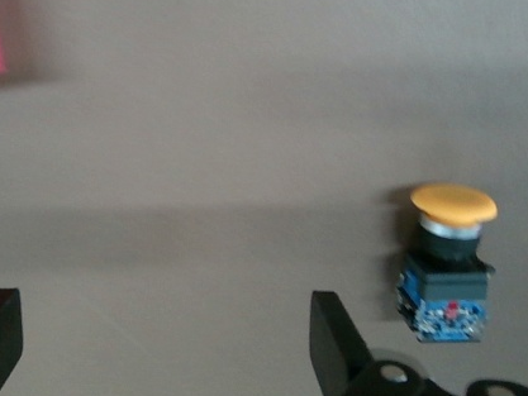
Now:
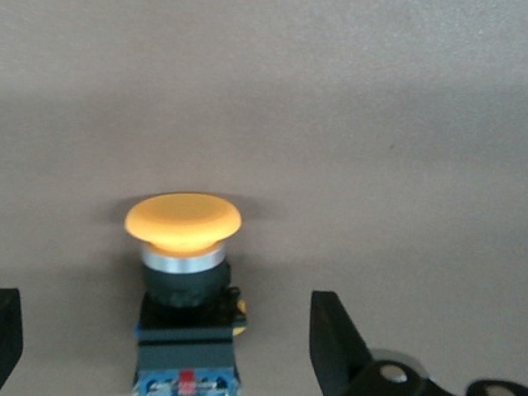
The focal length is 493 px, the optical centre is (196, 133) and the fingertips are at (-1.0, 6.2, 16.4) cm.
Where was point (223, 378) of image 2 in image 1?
[476, 307]
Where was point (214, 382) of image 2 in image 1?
[470, 309]
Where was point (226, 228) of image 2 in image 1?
[487, 214]
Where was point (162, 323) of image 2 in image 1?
[435, 270]
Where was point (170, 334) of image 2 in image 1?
[444, 277]
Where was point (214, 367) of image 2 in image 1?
[471, 299]
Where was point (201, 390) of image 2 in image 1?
[461, 315]
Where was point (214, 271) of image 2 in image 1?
[474, 241]
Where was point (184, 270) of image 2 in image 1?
[454, 237]
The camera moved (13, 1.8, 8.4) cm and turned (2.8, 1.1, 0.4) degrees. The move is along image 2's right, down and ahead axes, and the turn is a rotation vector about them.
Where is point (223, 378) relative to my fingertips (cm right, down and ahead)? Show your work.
In image 1: (476, 307)
Lens distortion: small
Without the rotation = (476, 307) rotated by (-2.8, -1.1, -0.4) degrees = (470, 331)
Parallax in x = 470 - 223 = 247 px
Pixels from centre = 470 - 196 = 274 px
Depth = (focal length × move right - pixels from centre × move ahead) / parallax = (493 × 13 - 274 × 8.4) / 247 = (6409 - 2301.6) / 247 = 4107.4 / 247 = 16.6 cm
Right of the camera ≈ 0.9 cm
Down from the camera ≈ 8.4 cm
Offset = (right, down, depth) - fingertips = (0.9, 8.4, 16.6) - (-1.0, 6.2, 16.4) = (1.9, 2.2, 0.2) cm
Between the fingers? no
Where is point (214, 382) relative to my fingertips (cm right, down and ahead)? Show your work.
In image 1: (470, 309)
Lens distortion: small
Without the rotation = (470, 309) rotated by (-2.8, -1.1, -0.4) degrees = (464, 333)
Parallax in x = 464 - 214 = 250 px
Pixels from centre = 464 - 196 = 268 px
Depth = (focal length × move right - pixels from centre × move ahead) / parallax = (493 × 13 - 268 × 8.4) / 250 = (6409 - 2251.2) / 250 = 4157.8 / 250 = 16.6 cm
Right of the camera = (x - centre x) × depth / focal length = (214 - 196) × 16.6 / 493 = 0.6 cm
Down from the camera = (y - centre y) × depth / focal length = (382 - 133) × 16.6 / 493 = 8.4 cm
Offset = (right, down, depth) - fingertips = (0.6, 8.4, 16.6) - (-1.0, 6.2, 16.4) = (1.6, 2.2, 0.2) cm
Between the fingers? no
